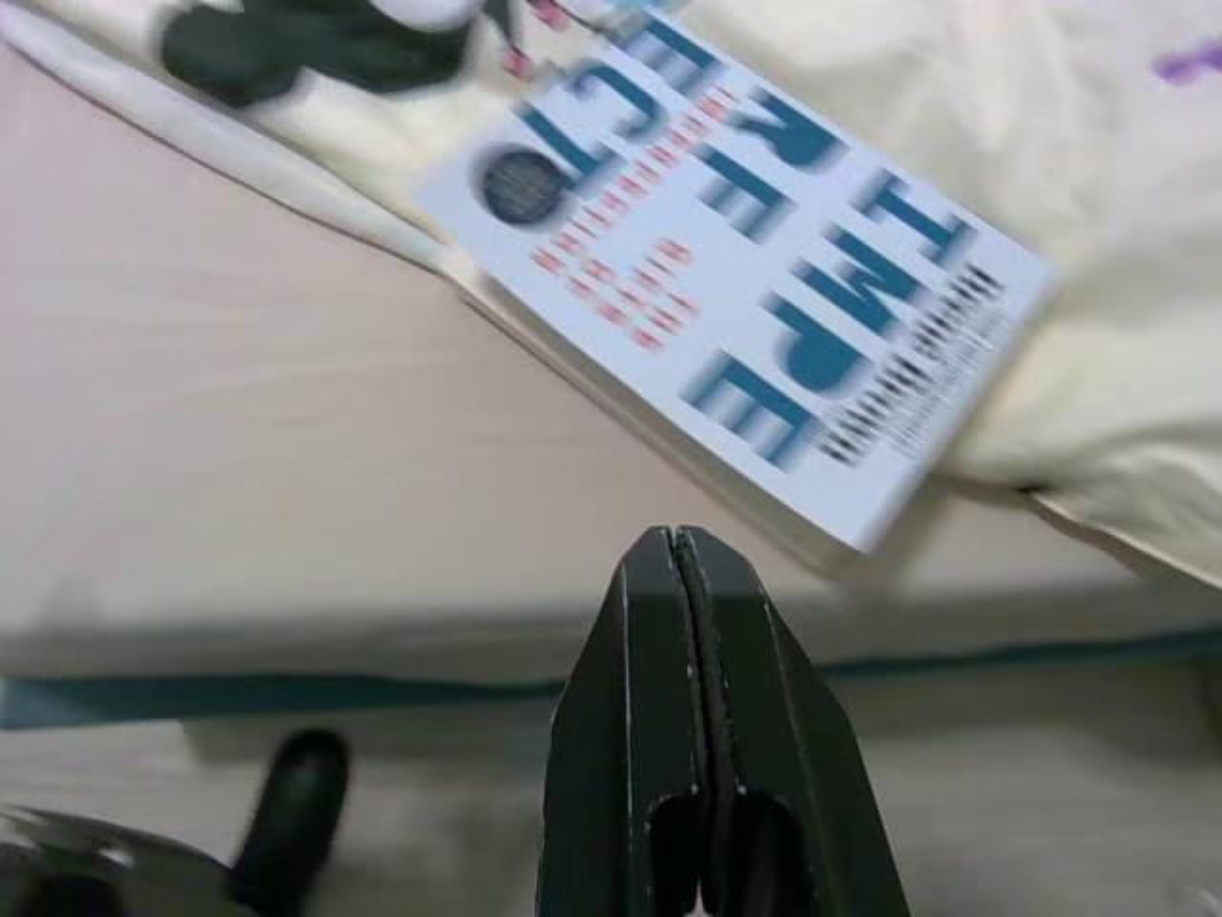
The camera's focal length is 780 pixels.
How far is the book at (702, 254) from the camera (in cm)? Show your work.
Actual span ≈ 22.9 cm
Opposite edges: (508, 119), (954, 431)
Span in the image = √((954 - 508)² + (431 - 119)²) = 544 px
Distance = focal length × actual span / span in the image = 780 × 22.9 / 544 = 32.8 cm
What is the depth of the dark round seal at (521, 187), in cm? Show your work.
Actual span ≈ 3.5 cm
Opposite edges: (482, 187), (564, 187)
Span in the image = 564 - 482 = 82 px
Distance = focal length × actual span / span in the image = 780 × 3.5 / 82 = 33.3 cm
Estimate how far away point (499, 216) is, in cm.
32.3
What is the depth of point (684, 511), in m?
0.34
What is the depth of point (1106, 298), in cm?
30.8
